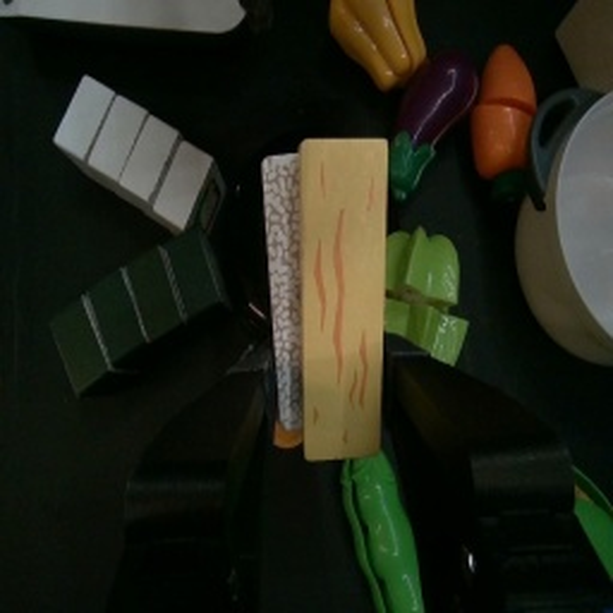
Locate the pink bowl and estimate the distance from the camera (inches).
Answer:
I can't see the pink bowl here.
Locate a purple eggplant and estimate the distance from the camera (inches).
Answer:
x=434, y=106, 9.0 in
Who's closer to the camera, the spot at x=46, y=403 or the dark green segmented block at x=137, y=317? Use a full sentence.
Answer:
Looking at the spot at x=46, y=403 and the dark green segmented block at x=137, y=317, what sits nearer the lens is the dark green segmented block at x=137, y=317.
